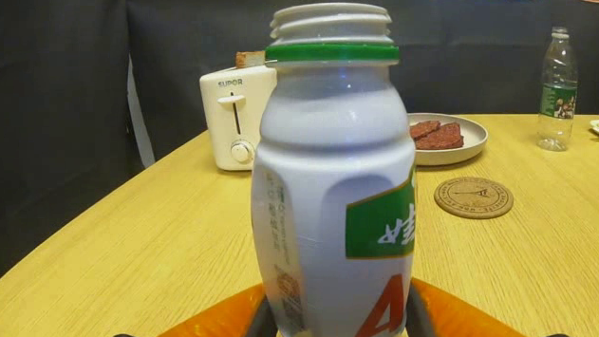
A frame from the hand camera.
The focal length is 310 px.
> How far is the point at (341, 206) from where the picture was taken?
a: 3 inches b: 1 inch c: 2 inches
a
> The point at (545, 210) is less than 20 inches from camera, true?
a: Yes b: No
a
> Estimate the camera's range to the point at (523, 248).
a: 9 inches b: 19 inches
a
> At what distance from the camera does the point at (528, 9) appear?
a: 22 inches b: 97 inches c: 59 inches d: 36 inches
a
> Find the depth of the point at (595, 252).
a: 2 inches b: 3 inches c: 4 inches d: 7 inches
d
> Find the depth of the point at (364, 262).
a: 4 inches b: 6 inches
a
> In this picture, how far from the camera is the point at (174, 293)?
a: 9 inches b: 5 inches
a
